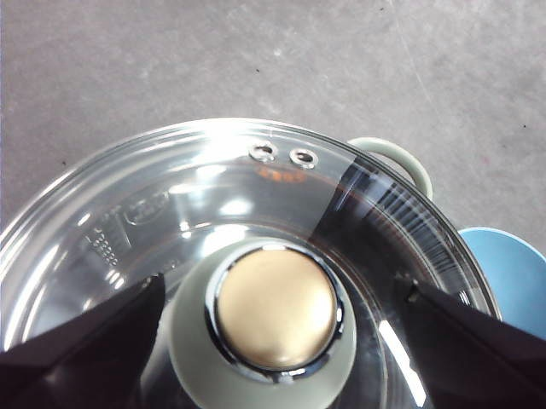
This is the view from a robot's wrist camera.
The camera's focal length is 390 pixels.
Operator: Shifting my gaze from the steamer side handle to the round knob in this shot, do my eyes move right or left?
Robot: left
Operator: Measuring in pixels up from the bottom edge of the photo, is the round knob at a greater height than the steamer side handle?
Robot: no
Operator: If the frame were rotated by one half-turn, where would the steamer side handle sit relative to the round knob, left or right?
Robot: left
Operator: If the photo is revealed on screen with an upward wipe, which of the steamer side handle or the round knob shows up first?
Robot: the round knob
